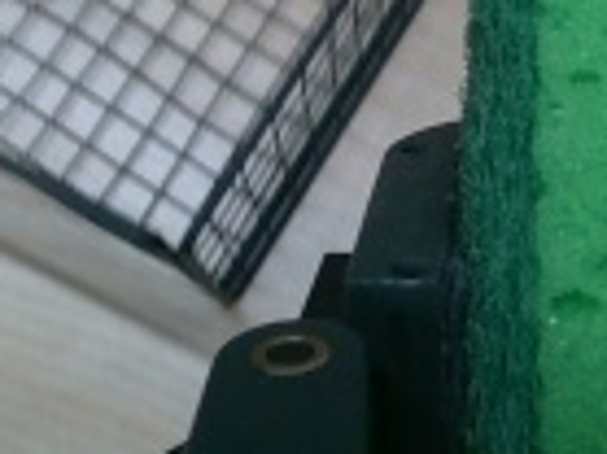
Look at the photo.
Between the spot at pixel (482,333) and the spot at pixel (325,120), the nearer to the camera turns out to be the spot at pixel (482,333).
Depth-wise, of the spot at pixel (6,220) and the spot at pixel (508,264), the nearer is the spot at pixel (508,264).
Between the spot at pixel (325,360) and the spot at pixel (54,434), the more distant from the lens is the spot at pixel (54,434).
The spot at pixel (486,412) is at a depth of 7.6 centimeters.
